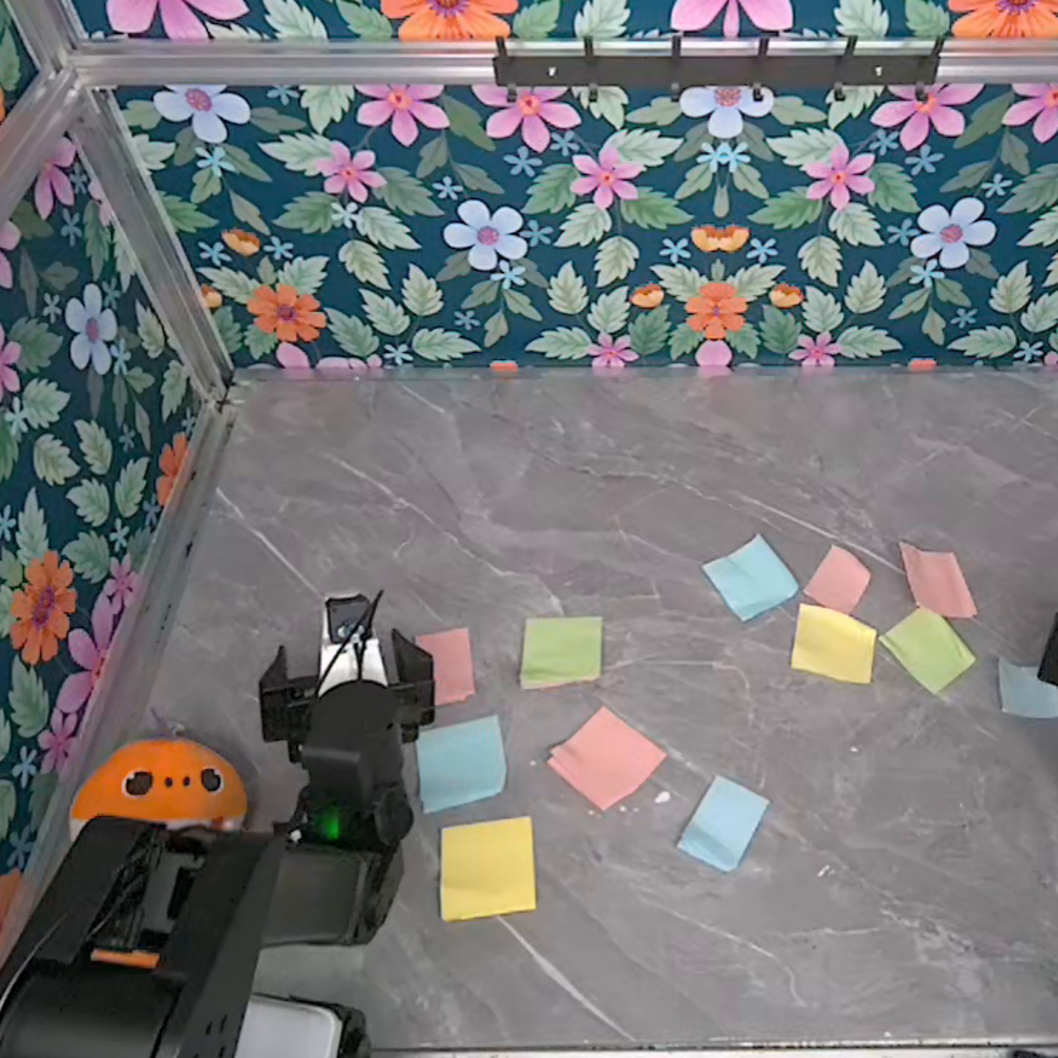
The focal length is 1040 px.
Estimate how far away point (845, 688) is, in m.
0.97
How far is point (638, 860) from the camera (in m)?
0.88
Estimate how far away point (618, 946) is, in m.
0.83
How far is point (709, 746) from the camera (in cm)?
93.6
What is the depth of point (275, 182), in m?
1.06
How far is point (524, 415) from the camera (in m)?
1.19
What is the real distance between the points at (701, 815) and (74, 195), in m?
0.82
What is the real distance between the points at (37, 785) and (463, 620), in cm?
40.0
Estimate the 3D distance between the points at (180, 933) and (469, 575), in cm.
60.8
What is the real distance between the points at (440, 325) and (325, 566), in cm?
31.4
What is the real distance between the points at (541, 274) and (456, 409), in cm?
18.6
